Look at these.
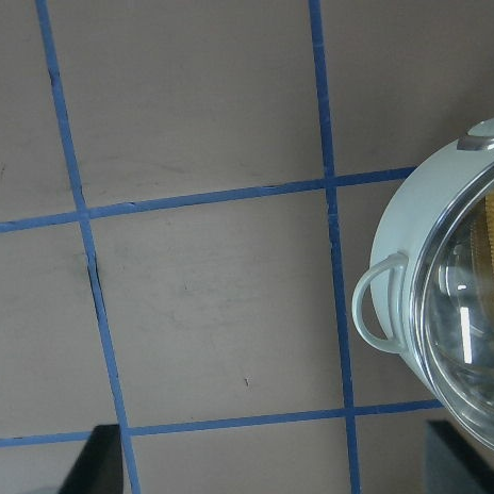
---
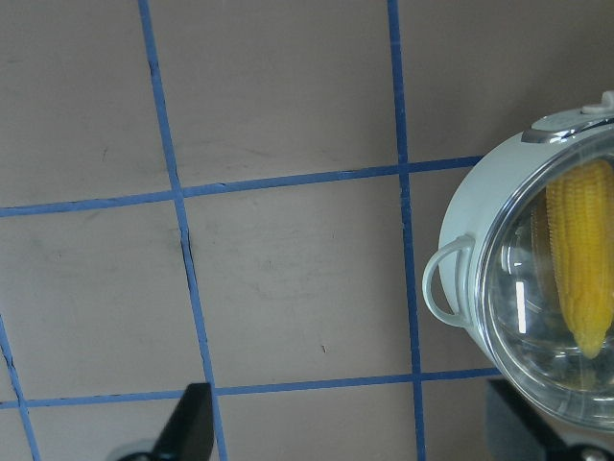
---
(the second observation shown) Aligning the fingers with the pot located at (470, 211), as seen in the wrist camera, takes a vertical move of 2 in up.
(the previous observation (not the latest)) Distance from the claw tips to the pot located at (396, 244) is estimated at 10 in.
